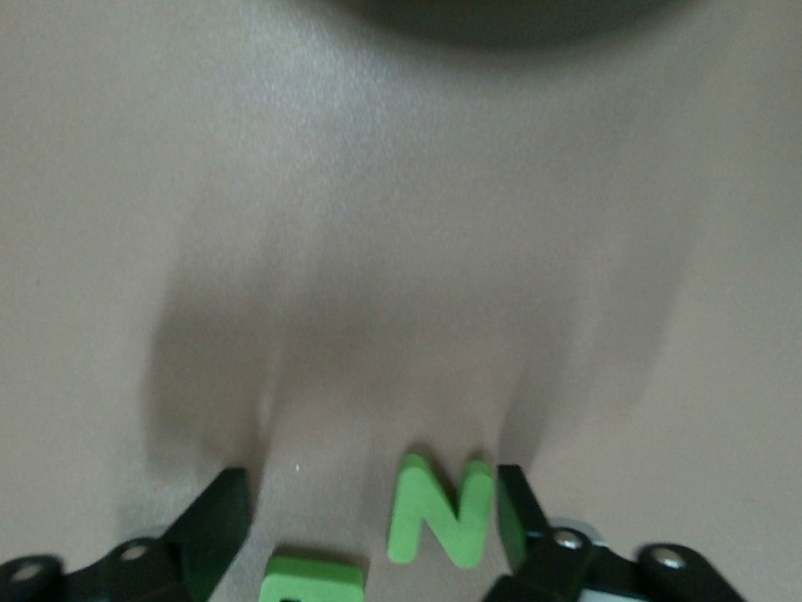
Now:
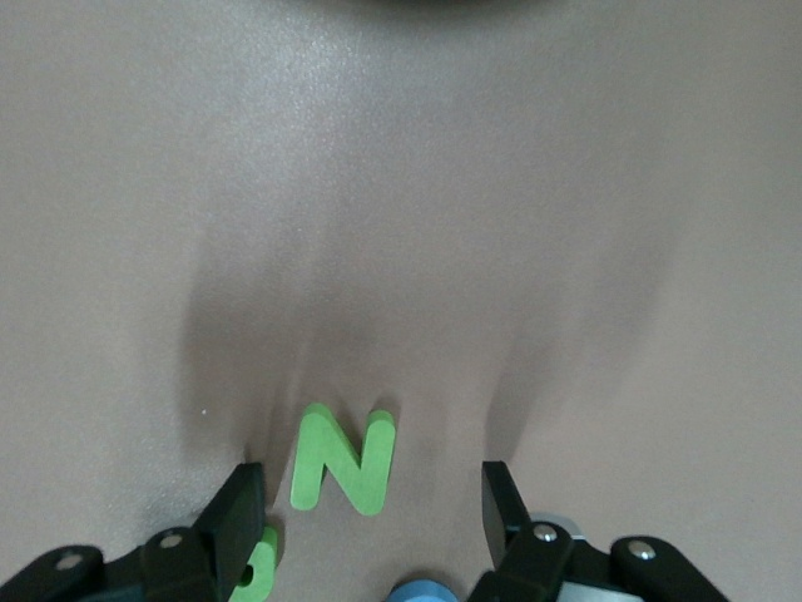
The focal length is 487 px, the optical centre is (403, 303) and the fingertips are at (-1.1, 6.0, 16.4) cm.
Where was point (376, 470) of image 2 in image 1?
[474, 523]
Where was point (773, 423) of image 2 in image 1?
out of view
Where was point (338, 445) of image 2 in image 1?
[439, 501]
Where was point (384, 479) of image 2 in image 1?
[484, 533]
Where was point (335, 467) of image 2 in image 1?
[433, 521]
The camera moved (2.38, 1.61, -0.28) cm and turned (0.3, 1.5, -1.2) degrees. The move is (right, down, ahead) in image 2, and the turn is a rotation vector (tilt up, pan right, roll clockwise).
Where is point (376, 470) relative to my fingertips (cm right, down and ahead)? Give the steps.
Match in image 1: (474, 523)
Lens distortion: small
Corrected for the turn = (474, 523) rotated by (-0.3, -1.5, 1.2) degrees = (457, 527)
Shift in x = 457 - 376 = 81 px
Pixels from centre = 457 - 403 = 54 px
Depth = (focal length * move right - pixels from centre * move ahead) / shift = (487 * 2.38 - 54 * (-0.28)) / 81 = (1159.06 - (-15.12)) / 81 = 1174.18 / 81 = 14.5 cm
Right of the camera = (x - centre x) * depth / focal length = (376 - 403) * 14.5 / 487 = -0.8 cm
Down from the camera = (y - centre y) * depth / focal length = (470 - 303) * 14.5 / 487 = 5.0 cm
From the fingertips = (right, down, depth) - fingertips = (-0.8, 5.0, 14.5) - (-1.1, 6.0, 16.4) = (0.3, -1.0, -1.9) cm
Between the fingers? maybe
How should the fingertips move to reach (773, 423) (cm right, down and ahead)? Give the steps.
Match in image 1: out of view, so can't triangulate
Depth by eye: about 17.6 cm
Right of the camera: about 13.6 cm
Down from the camera: about 4.4 cm
From the fingertips = (right, down, depth) - fingertips = (13.6, 4.4, 17.6) - (-1.1, 6.0, 16.4) = (14.7, -1.6, 1.2) cm
Between the fingers? no
